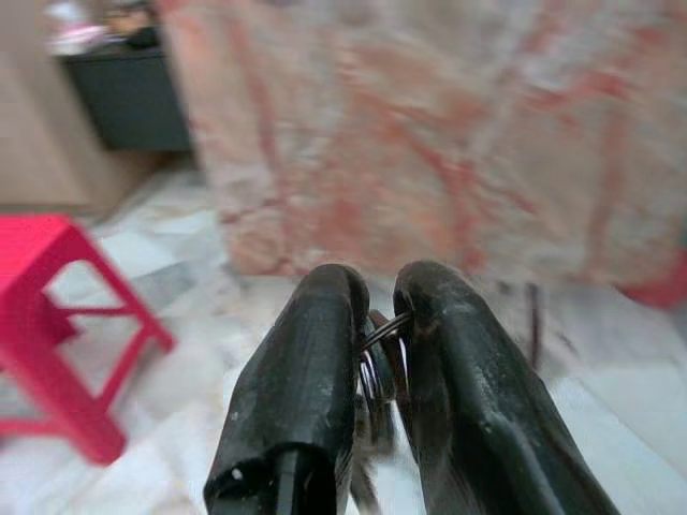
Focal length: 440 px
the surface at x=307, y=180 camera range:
77.0 cm
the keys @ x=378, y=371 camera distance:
8.2 cm
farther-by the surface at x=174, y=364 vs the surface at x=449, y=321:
96.2 cm
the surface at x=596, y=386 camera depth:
89.3 cm
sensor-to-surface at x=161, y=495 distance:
80.5 cm
